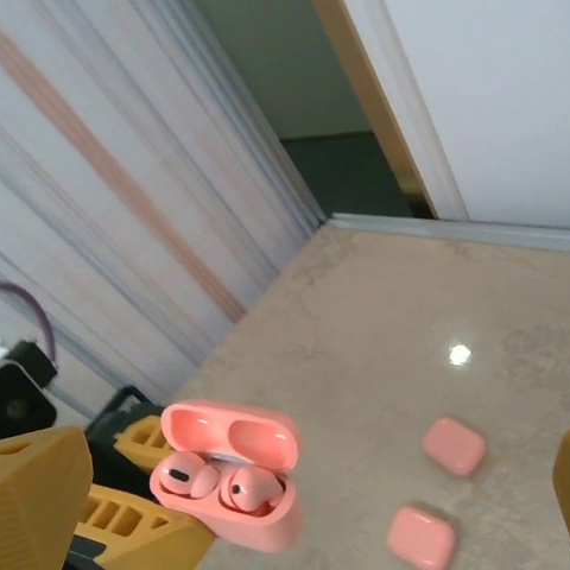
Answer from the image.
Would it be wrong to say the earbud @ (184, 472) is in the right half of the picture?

Yes.

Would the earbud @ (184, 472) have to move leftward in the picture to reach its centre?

No.

